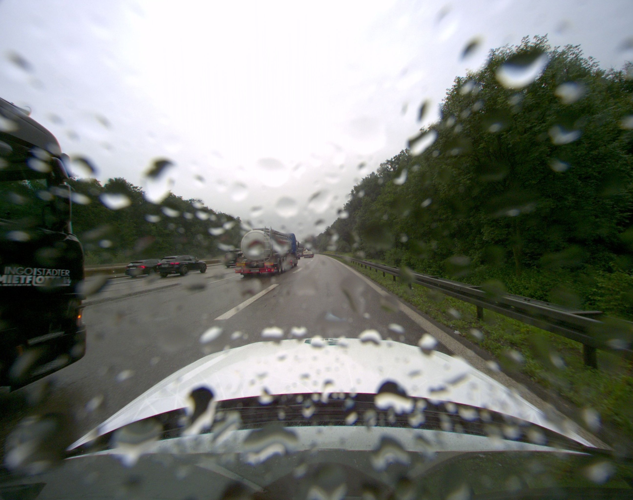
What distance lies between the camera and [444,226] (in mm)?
15332

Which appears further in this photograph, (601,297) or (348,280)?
(348,280)

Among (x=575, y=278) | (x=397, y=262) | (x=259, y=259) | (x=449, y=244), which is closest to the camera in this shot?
(x=575, y=278)

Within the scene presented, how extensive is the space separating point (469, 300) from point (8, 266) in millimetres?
6289

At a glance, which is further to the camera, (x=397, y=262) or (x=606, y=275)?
(x=397, y=262)

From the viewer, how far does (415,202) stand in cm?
1925

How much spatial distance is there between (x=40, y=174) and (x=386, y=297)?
7.38 m

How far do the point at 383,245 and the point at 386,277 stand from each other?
24.4 metres

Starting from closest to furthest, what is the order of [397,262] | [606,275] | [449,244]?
[606,275] < [449,244] < [397,262]

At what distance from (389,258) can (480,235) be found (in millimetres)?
17550

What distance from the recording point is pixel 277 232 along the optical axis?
1702 cm

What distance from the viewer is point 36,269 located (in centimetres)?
244

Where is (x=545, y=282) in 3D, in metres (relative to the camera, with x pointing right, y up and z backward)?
(8.66, -1.27, -9.12)

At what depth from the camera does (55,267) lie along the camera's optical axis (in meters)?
2.63

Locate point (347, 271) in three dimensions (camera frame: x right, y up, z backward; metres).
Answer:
(1.92, -1.64, -17.35)

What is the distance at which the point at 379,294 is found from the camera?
26.6 feet

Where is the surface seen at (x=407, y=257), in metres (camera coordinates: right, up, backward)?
(8.36, -0.87, -22.78)

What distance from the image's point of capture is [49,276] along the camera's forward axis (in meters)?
2.63

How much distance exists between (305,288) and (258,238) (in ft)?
21.0

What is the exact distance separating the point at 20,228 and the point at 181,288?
953cm

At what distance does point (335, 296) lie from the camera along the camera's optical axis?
773 cm

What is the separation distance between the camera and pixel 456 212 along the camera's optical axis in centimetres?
1458

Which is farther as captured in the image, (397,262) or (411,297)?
(397,262)
